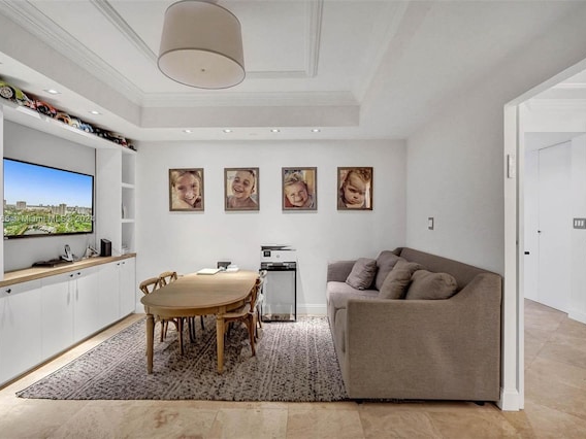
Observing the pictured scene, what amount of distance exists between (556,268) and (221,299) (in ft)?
15.7

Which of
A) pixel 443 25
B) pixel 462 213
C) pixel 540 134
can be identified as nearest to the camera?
pixel 443 25

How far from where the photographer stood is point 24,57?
7.10ft

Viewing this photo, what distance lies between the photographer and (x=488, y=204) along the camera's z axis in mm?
2238

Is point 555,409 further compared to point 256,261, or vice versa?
point 256,261

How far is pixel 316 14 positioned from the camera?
2.12 meters

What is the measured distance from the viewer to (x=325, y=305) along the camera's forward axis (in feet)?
13.8

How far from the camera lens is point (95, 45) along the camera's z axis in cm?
253

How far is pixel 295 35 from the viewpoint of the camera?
2.40m

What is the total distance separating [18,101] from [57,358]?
2424mm

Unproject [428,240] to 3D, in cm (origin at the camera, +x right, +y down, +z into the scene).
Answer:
(156, 24, 336)

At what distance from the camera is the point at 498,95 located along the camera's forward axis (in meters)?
2.13

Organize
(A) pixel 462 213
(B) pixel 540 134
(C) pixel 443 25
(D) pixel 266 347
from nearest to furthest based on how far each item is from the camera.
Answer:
(C) pixel 443 25, (A) pixel 462 213, (D) pixel 266 347, (B) pixel 540 134

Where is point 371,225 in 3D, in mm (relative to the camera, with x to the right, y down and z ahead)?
(1134, 83, 4214)

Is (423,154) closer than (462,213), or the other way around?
(462,213)

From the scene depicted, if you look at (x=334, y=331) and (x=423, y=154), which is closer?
(x=334, y=331)

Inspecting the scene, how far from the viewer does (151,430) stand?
1.92 meters

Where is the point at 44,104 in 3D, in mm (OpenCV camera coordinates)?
(-2335, -1082, 2765)

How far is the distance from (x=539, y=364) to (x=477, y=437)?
1.45 meters

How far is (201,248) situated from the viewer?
430 cm

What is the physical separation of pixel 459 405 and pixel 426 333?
605 mm

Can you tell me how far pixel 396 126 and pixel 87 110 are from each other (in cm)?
347

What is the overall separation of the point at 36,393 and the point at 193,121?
118 inches
